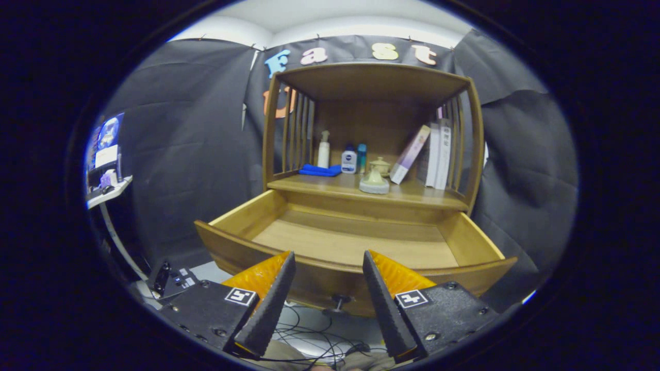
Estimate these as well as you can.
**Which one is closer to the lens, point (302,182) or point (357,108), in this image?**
point (302,182)

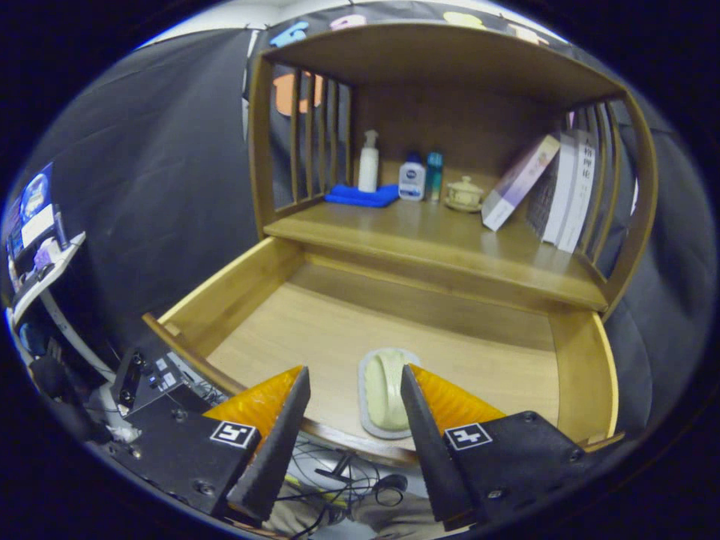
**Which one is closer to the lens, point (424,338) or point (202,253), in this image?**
point (424,338)

